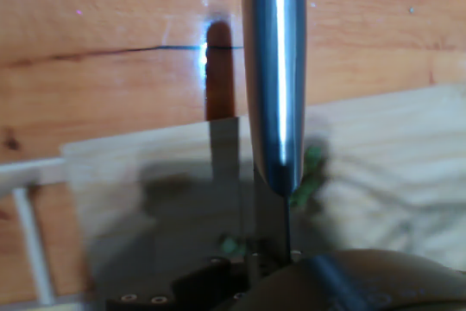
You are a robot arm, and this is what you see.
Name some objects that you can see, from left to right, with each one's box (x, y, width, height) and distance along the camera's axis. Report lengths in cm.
1. wooden cutting board: [62, 85, 404, 198], 30.3 cm
2. green herb: [290, 146, 34, 60], 30.3 cm

